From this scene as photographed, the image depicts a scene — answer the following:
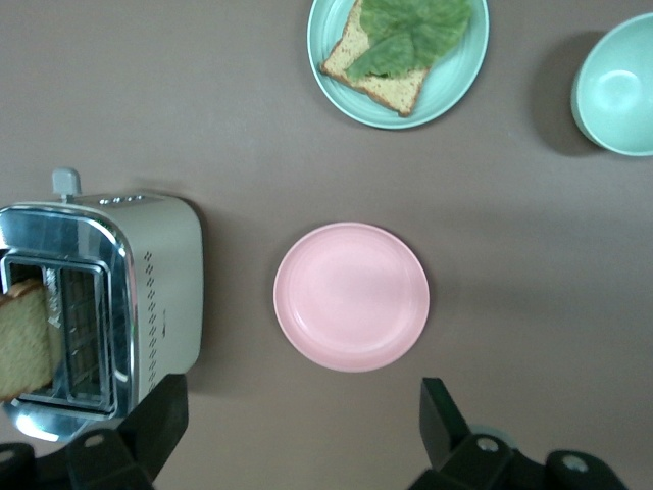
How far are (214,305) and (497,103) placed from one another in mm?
444

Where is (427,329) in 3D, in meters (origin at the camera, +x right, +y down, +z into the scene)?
(0.129, 0.106, 0.524)

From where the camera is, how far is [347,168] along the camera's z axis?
0.49 meters

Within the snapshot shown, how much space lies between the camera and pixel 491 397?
0.53 meters

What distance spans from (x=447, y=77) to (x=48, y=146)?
0.52 meters

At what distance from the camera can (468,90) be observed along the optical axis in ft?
1.51

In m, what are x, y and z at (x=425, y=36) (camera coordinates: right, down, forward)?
(0.104, -0.231, 0.425)

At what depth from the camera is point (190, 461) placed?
60.8cm

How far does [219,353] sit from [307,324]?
0.14 metres

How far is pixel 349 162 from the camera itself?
0.49m

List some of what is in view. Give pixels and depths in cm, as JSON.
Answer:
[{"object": "bread slice", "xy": [22, 342], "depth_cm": 37.4}, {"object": "pink plate", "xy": [352, 296], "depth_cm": 52.4}]

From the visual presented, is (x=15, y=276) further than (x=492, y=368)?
No

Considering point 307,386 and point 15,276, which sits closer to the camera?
point 15,276

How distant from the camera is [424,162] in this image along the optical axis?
481 millimetres

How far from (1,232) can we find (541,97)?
0.58 metres

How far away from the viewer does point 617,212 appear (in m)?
0.47

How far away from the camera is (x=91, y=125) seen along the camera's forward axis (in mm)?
515

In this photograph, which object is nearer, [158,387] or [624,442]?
[158,387]
